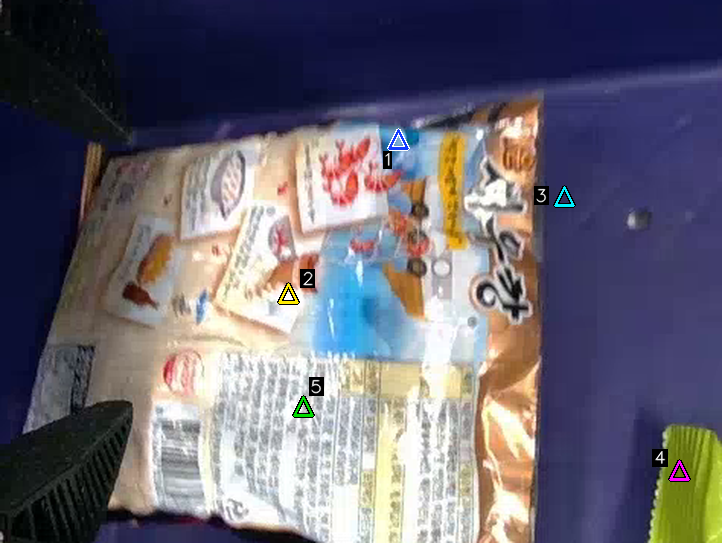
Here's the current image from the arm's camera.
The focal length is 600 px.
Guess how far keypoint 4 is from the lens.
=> 17.8 centimeters
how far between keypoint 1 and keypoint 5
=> 9.8 centimeters
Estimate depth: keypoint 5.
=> 19.8 centimeters
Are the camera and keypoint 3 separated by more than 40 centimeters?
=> nope
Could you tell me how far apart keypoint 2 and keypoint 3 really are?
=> 10.9 centimeters
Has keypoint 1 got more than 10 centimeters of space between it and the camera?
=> yep
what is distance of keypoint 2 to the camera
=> 20.7 centimeters
